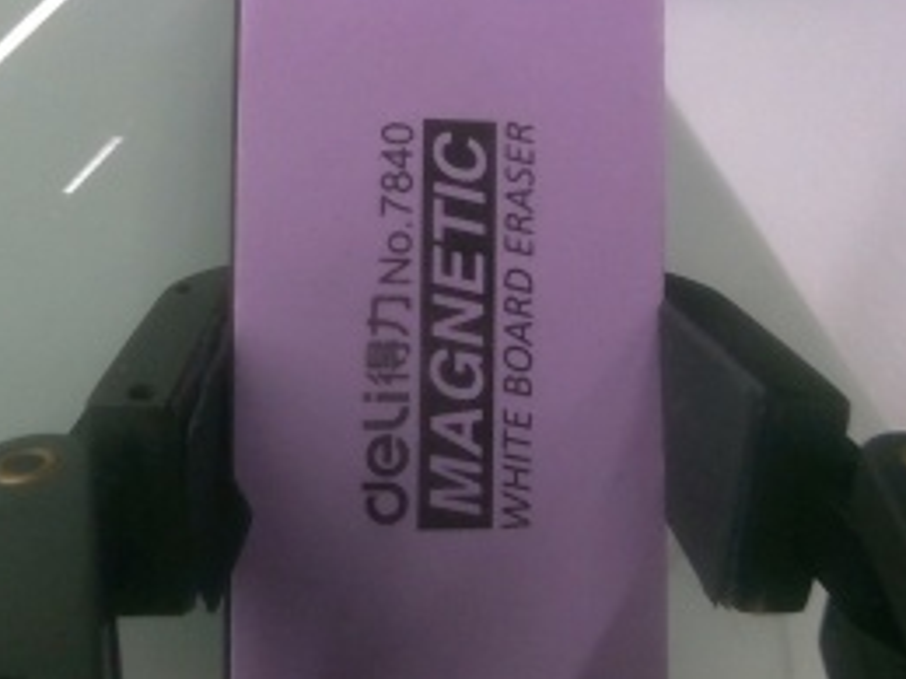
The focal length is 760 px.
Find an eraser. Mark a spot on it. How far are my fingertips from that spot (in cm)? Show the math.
Where the fingertips would meet: pixel (425, 327), depth ≈ 11.4 cm
Eraser: pixel (449, 278), depth ≈ 8.0 cm
Forward = object depth - fingertip depth = 8.0 - 11.4 = -3.4 cm
Right of the fingertips ≈ 0.0 cm
Down from the fingertips ≈ -0.7 cm
Distance = sqrt(forward^2 + right^2 + down^2) = sqrt((-3.4)^2 + 0.0^2 + (-0.7)^2) = 3.5 cm
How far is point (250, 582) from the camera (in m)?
0.080
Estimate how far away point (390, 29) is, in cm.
7.9
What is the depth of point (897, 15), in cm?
39.0
